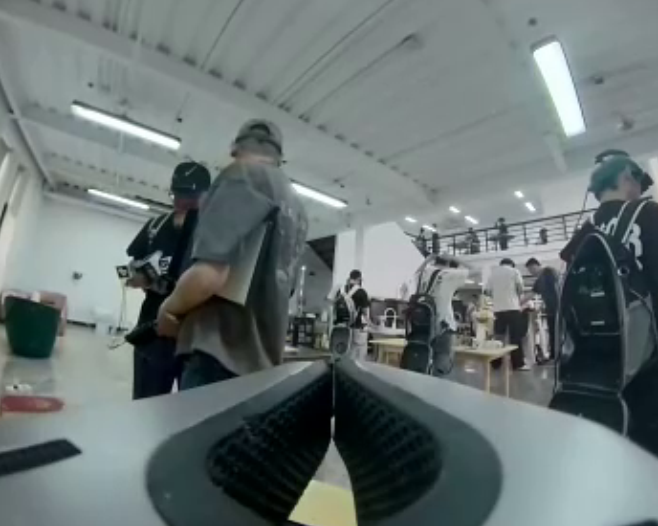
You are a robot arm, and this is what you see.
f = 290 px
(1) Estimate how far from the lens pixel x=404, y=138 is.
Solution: Roughly 301 cm from the viewpoint.
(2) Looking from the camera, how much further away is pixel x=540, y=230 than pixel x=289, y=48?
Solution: 192 cm behind.
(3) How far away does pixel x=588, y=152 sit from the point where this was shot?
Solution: 252 cm, roughly.
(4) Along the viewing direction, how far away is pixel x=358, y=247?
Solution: 425 cm.
